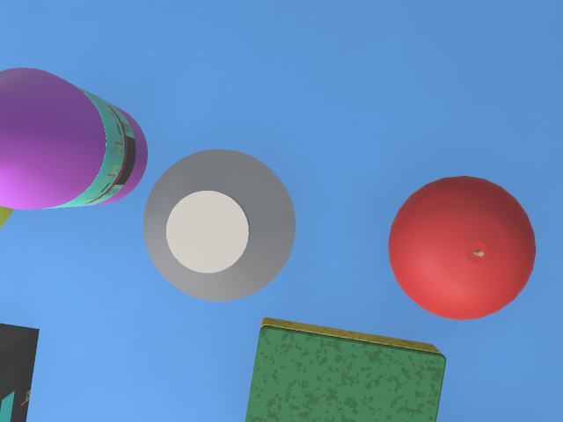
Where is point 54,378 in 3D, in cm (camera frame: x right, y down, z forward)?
(-13.4, 9.9, 49.0)

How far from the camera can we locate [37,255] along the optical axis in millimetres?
488

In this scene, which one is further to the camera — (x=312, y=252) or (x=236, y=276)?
(x=312, y=252)

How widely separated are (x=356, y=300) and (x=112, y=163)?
17.5cm

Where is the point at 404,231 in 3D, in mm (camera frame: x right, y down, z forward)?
(64, 11, 434)

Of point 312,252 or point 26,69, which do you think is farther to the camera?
point 312,252

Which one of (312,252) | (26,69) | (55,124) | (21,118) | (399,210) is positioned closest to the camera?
(21,118)

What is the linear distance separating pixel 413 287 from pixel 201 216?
0.172m

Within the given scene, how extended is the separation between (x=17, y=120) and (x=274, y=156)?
0.699 ft

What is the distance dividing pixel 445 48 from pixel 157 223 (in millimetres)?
230

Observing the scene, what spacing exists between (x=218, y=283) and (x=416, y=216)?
0.442ft

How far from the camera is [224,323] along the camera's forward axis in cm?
48.9

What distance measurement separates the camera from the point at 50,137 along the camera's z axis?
1.049ft

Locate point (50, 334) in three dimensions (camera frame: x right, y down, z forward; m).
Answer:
(-0.137, 0.073, 0.489)

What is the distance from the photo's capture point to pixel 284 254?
0.353 meters

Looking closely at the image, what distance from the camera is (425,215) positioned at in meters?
0.427

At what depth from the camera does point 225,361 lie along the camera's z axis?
0.489 meters

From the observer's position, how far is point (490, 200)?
16.71 inches

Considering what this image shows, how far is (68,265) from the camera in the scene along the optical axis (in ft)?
1.602

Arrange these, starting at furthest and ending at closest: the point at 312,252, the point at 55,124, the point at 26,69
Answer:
the point at 312,252 > the point at 26,69 > the point at 55,124

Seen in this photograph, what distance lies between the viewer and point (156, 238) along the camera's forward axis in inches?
13.52

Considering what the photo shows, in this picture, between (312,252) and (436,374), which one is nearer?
(436,374)

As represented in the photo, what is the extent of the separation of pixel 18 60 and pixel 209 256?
0.249m
